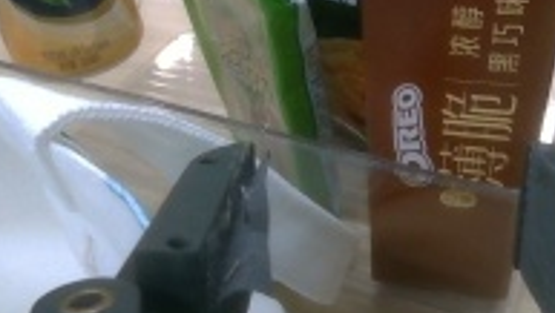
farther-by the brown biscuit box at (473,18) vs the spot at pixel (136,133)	1.3 in
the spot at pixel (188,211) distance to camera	3.2 in
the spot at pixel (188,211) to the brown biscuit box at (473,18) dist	4.4 in
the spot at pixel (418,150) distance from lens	7.8 in
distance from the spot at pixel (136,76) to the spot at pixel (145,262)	13.5 in
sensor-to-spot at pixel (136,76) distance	15.8 in
